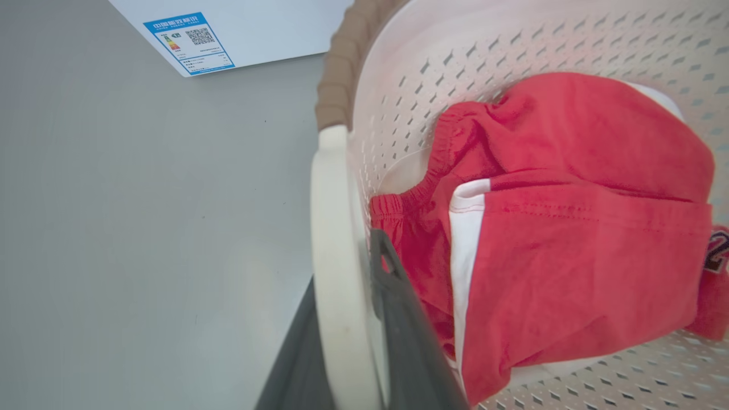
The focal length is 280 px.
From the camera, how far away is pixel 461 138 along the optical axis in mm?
180

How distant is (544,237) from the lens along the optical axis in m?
0.152

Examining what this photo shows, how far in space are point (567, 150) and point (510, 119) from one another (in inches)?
1.56

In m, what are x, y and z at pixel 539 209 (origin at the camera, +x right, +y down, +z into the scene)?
(0.097, -0.003, 0.152)

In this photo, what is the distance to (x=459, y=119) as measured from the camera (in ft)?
0.578

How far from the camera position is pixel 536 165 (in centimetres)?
16.7

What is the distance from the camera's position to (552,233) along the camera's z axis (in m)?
0.151

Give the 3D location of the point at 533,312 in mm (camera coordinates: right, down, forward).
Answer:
(93, 54, 151)

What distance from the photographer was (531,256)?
6.01 inches

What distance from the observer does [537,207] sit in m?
0.152

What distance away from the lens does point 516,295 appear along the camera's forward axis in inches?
5.94

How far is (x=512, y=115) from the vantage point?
17.5 centimetres

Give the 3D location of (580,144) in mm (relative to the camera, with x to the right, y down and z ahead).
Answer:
(134, -44, 168)
